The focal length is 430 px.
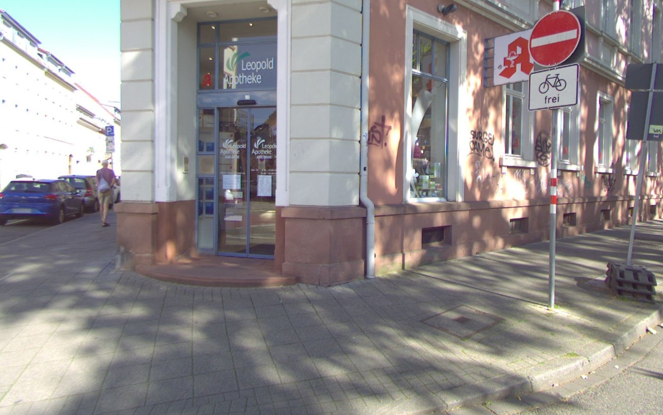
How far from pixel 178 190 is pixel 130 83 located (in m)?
1.54

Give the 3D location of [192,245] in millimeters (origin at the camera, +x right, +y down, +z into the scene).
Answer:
(-2085, 549, 6614)

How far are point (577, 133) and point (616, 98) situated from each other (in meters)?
2.79

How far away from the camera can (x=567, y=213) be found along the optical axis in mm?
10235

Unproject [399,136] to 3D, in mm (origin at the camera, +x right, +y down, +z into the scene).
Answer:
(981, -975, 6077)

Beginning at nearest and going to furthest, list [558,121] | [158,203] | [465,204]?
[158,203]
[465,204]
[558,121]

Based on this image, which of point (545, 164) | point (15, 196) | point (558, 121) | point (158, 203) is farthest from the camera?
point (15, 196)

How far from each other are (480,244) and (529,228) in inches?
78.1

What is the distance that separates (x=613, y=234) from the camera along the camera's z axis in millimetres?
10124

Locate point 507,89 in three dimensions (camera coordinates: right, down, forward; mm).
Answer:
(3364, -2169, 7954)

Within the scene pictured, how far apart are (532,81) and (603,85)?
27.2 feet

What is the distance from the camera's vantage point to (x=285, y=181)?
545 centimetres

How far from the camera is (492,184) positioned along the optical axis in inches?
305

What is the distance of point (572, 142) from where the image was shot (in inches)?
410

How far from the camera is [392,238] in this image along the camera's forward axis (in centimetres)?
601

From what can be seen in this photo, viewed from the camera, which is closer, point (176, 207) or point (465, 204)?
point (176, 207)

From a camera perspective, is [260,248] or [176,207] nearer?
[176,207]

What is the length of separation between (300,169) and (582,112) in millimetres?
8411

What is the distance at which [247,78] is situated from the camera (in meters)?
6.20

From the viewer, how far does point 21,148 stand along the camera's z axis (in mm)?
40451

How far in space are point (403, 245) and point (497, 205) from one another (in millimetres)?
2611

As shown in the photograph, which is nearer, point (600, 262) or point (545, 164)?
point (600, 262)

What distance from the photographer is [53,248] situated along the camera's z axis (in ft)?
27.7
